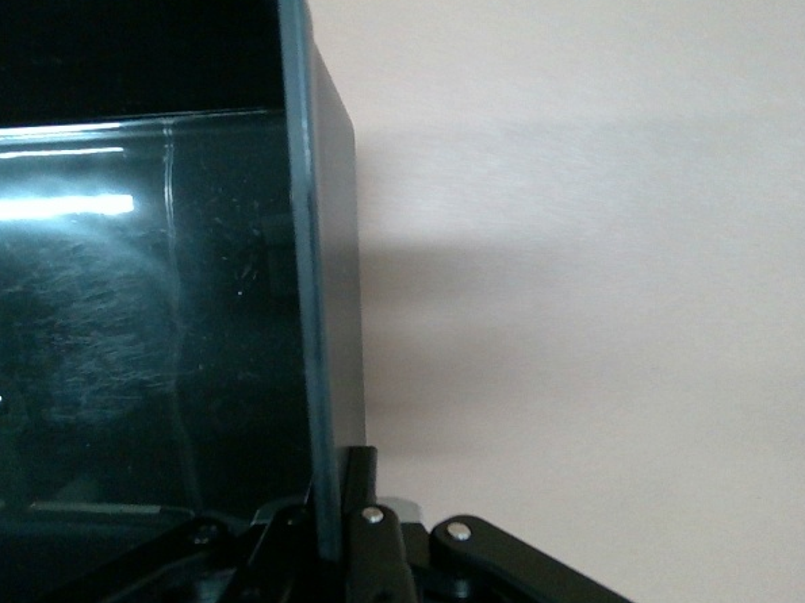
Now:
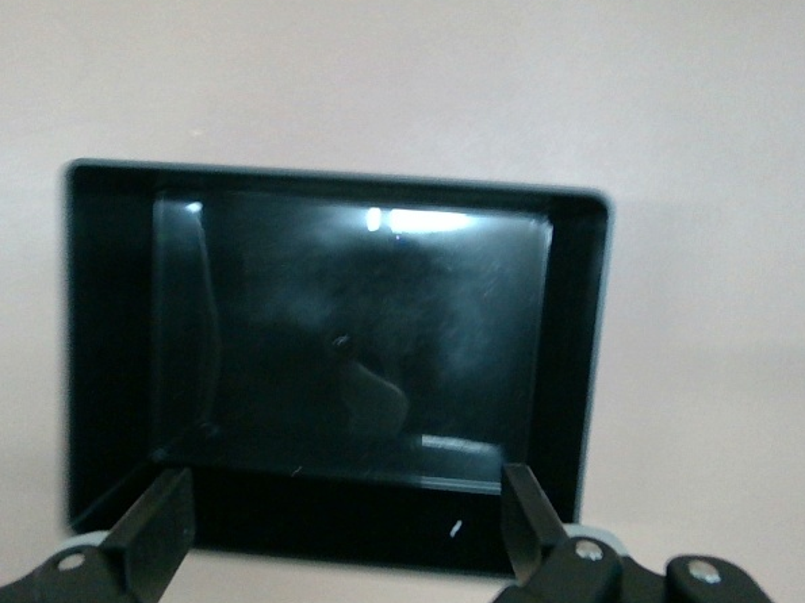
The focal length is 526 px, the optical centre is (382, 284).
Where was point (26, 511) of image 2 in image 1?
out of view
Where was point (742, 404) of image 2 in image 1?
[785, 442]
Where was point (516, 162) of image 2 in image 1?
[408, 77]
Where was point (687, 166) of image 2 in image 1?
[680, 67]
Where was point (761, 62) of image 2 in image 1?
out of view
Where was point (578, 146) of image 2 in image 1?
[503, 45]
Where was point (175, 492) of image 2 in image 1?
on the gripper
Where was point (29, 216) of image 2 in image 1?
out of view
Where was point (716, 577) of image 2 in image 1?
on the gripper
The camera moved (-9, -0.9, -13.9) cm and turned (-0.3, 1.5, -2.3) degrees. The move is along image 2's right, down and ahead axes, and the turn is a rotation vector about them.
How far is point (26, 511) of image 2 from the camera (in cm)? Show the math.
Same point in image 1: out of view, so can't triangulate
Depth ~ 44.5 cm
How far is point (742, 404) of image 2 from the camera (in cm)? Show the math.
Same point in image 1: (785, 442)
Lens distortion: small
Corrected for the turn = (785, 442) rotated by (0.3, -1.5, 2.3) degrees = (757, 451)
Parallax in y = 451 - 404 = 47 px
Pixels from centre = 451 - 284 = 167 px
Depth = (focal length * move down - pixels from centre * move ahead) / parallax = (526 * (-0.9) - 167 * (-13.9)) / 47 = (-473.4 - (-2321.3)) / 47 = 1847.9 / 47 = 39.3 cm
